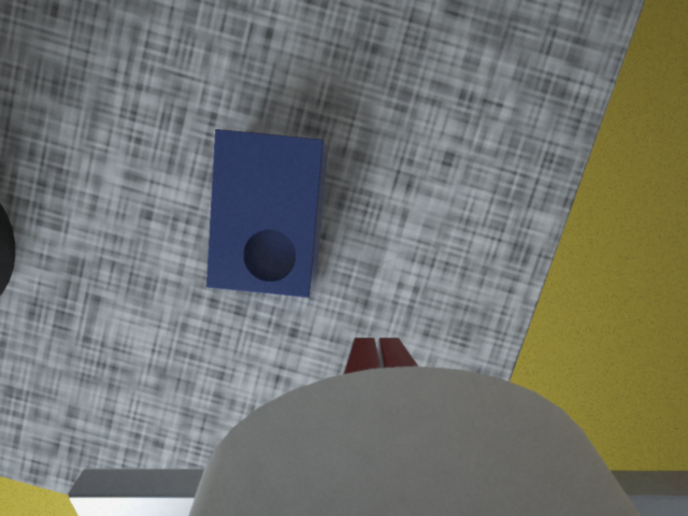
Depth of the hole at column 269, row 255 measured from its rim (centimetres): 0.9
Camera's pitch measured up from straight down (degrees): 6
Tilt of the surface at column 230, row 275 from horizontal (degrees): 0
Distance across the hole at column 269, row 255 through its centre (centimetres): 2.5
